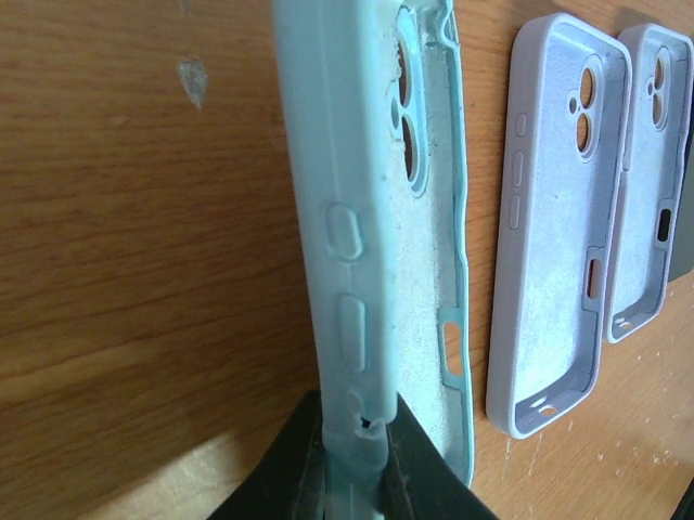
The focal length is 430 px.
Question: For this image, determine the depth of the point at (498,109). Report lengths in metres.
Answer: It's 0.140 metres away.

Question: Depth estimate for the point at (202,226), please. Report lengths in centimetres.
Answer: The depth is 8.3 centimetres.

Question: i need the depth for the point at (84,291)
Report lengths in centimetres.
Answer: The point at (84,291) sits about 7.2 centimetres away.

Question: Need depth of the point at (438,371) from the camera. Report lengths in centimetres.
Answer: It's 12.5 centimetres away.

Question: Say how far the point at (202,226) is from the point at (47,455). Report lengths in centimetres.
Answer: 4.8 centimetres or so.

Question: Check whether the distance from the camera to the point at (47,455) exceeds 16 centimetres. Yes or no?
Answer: No.

